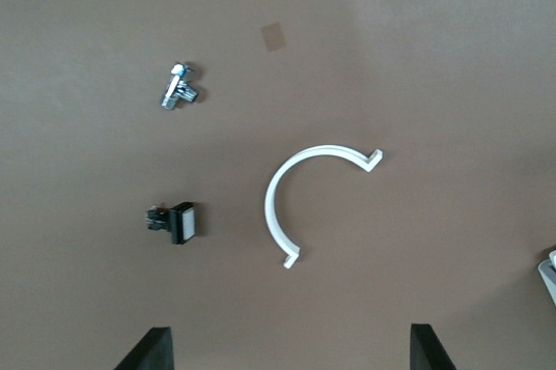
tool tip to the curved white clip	356 millimeters
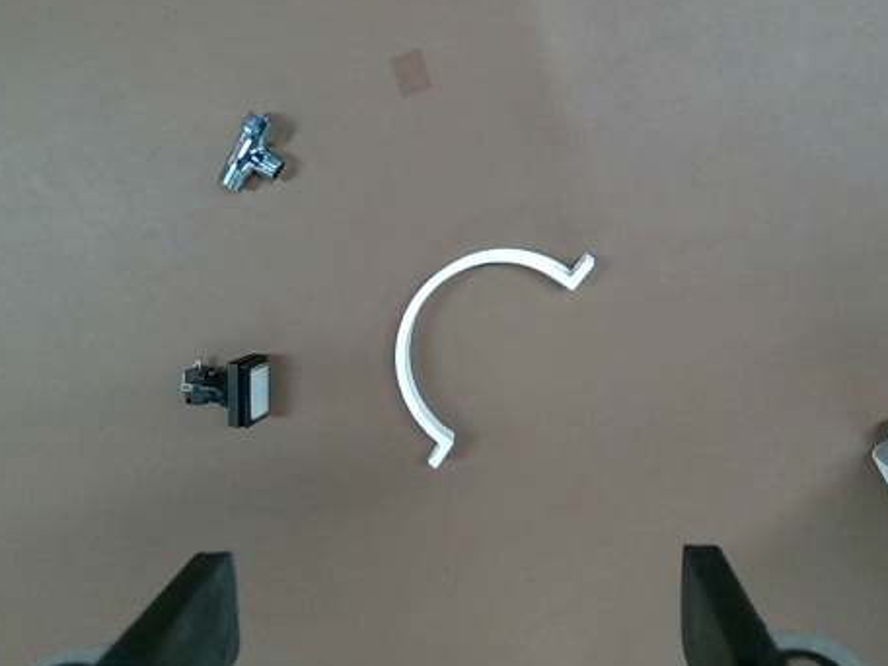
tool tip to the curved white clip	410 millimeters
